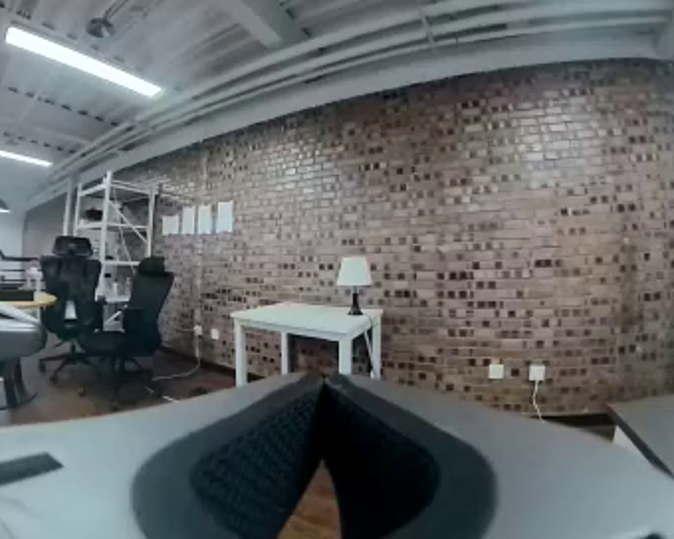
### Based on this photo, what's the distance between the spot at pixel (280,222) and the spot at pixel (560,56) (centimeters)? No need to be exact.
approx 228 cm

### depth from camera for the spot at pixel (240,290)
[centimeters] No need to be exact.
Approximately 244 cm.

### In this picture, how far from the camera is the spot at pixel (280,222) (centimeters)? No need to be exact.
Somewhere near 225 cm.

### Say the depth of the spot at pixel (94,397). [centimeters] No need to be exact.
The depth is 173 cm.

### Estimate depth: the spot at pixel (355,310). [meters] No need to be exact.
1.77 m or so.

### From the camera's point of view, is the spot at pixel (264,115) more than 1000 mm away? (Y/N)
Y

